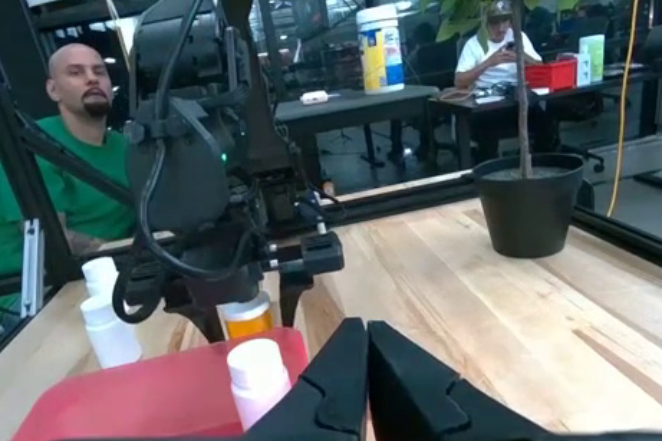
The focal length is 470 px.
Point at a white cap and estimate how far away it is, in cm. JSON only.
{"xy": [243, 362], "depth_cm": 26.6}
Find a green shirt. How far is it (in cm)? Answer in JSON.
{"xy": [99, 219], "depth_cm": 143.8}
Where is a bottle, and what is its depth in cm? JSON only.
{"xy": [115, 346], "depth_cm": 46.4}
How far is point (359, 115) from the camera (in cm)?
133.3
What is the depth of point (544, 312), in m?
0.43
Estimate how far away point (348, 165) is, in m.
3.71
